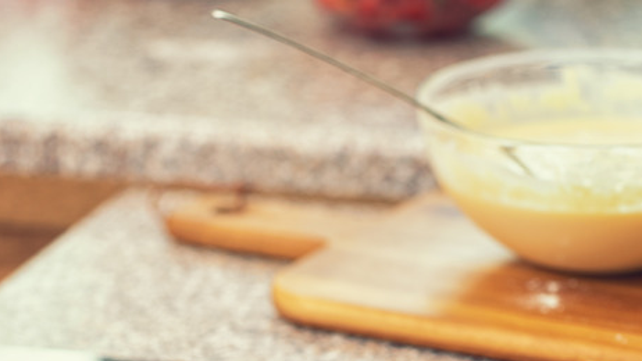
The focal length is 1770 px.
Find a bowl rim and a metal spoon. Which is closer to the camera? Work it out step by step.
Bowl rim: at (605, 59), depth ≈ 113.6 cm
Metal spoon: at (361, 77), depth ≈ 97.8 cm
Compare the depths: 97.8 < 113.6
Answer: metal spoon
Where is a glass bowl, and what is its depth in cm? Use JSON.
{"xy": [601, 150], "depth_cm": 96.8}
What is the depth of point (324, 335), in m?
1.04
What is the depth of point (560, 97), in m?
1.14
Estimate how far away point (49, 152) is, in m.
1.37
